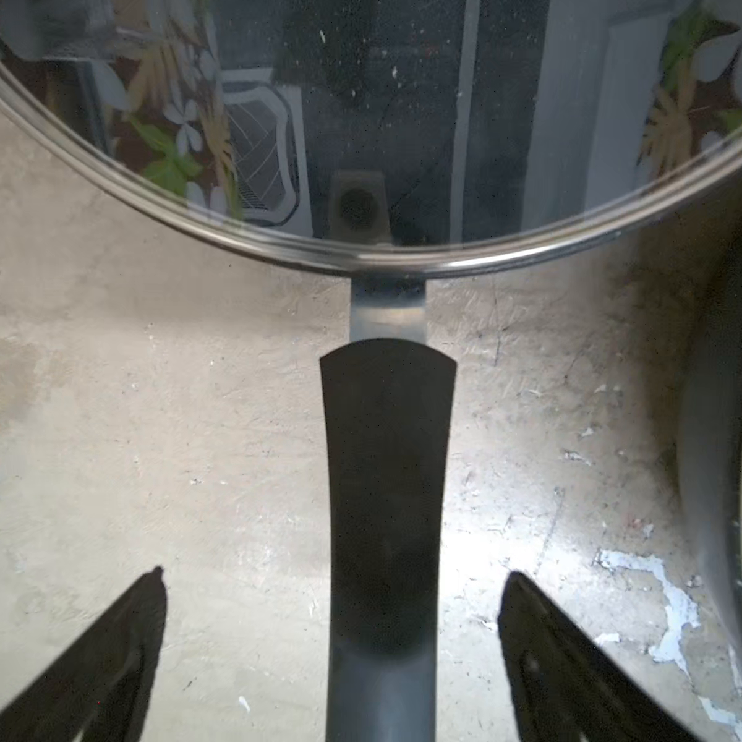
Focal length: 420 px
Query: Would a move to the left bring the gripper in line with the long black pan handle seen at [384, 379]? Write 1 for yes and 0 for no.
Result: 0
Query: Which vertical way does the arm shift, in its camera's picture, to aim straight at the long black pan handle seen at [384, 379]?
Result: up
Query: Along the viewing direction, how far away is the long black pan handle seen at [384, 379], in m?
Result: 0.107 metres
